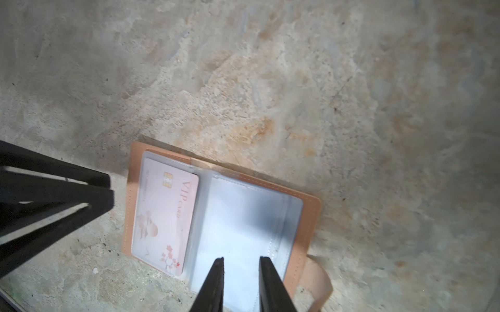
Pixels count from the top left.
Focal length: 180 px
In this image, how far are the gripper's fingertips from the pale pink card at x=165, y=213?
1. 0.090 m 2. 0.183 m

1

